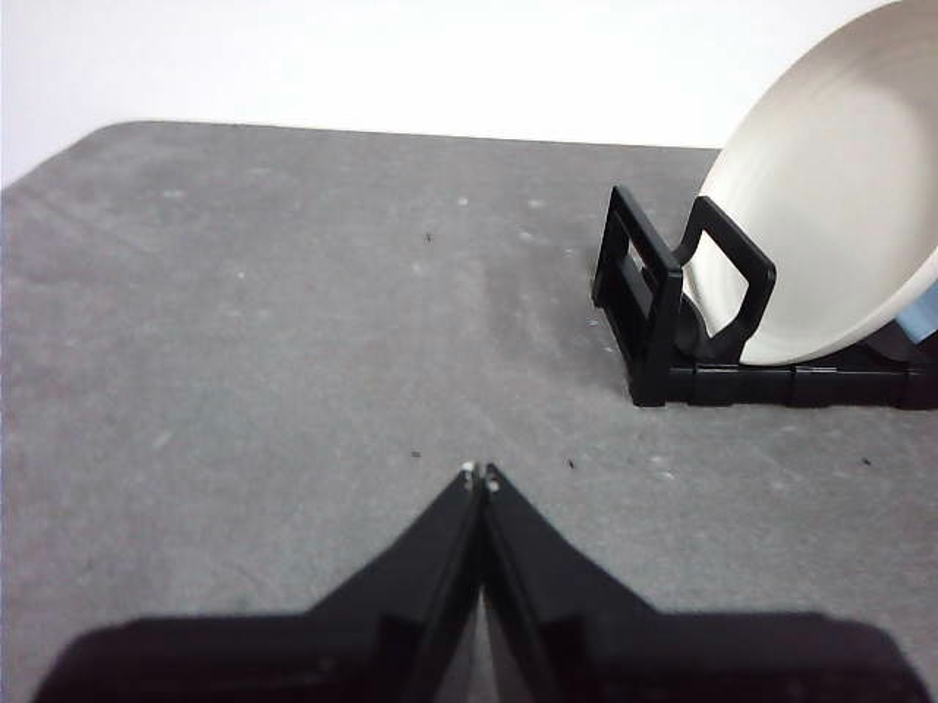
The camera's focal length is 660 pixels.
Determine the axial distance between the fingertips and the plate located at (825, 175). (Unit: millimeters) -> 275 millimeters
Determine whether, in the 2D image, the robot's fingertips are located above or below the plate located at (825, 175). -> below
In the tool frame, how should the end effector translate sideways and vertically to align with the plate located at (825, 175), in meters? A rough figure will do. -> 0.20 meters right, 0.03 meters up
